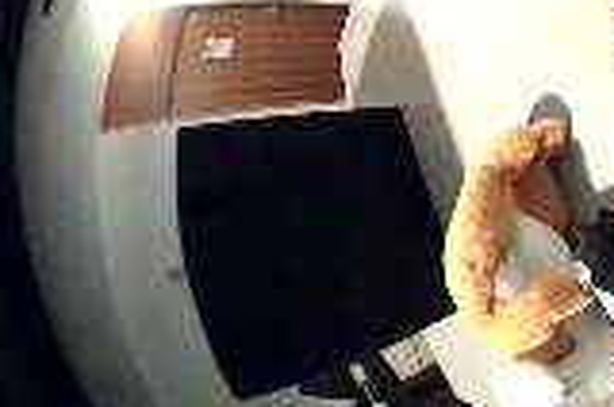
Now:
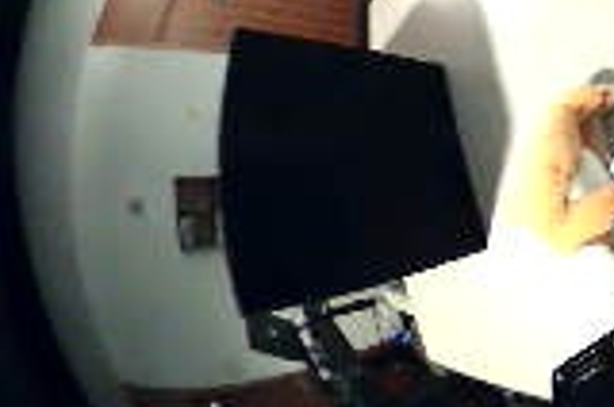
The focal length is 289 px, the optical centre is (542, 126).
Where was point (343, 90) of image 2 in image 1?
[288, 166]
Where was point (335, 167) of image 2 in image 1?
[292, 250]
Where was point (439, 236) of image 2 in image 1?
[414, 300]
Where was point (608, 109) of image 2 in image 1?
[551, 155]
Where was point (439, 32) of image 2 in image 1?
[390, 70]
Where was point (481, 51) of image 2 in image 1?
[426, 88]
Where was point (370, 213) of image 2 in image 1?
[335, 290]
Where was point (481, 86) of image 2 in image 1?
[432, 128]
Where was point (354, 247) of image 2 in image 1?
[326, 327]
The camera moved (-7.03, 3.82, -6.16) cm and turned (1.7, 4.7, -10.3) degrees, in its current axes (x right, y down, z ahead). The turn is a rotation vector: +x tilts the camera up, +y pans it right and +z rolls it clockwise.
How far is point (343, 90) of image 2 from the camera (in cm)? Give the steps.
Same point in image 1: (288, 166)
Lens distortion: too large to triangulate
Depth by eye ≈ 27.7 cm
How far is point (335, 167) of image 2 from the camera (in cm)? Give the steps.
Same point in image 1: (292, 250)
Lens distortion: too large to triangulate
Depth by eye ≈ 24.4 cm
